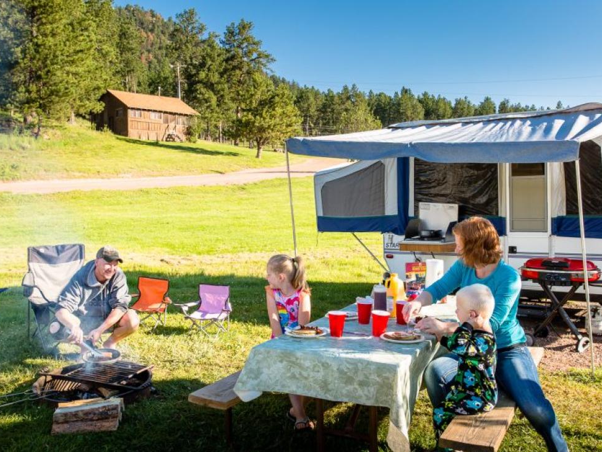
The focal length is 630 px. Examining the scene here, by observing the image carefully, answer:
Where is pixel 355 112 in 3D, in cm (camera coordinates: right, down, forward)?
(479, -997, 5502)

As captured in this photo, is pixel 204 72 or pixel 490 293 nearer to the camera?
pixel 490 293

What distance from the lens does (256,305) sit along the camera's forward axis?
6.75 meters

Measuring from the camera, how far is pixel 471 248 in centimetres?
304

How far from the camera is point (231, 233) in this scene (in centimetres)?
1439

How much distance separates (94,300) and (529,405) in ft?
10.4

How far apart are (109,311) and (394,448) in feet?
9.18

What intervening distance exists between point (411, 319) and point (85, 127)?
35.8 metres

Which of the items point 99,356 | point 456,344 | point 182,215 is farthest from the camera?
point 182,215

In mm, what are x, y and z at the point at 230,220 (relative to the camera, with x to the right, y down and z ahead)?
(-1860, -139, 16595)

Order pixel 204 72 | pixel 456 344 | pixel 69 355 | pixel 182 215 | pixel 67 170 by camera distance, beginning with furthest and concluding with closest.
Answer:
pixel 204 72
pixel 67 170
pixel 182 215
pixel 69 355
pixel 456 344

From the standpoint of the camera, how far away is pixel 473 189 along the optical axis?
6.72 m

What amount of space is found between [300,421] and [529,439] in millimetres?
1187

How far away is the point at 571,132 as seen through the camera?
16.2ft

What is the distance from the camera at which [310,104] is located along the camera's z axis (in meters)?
60.8

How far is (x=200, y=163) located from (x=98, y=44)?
1591cm

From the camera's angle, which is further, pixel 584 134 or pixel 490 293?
pixel 584 134

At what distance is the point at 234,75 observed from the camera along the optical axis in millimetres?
46304

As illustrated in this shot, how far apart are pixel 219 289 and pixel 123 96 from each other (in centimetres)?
3699

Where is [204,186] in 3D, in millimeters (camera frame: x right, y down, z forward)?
(-3594, -1488, 23437)

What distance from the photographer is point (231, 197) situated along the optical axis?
862 inches

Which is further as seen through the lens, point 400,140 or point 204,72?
point 204,72

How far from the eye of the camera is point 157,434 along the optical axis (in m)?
3.34
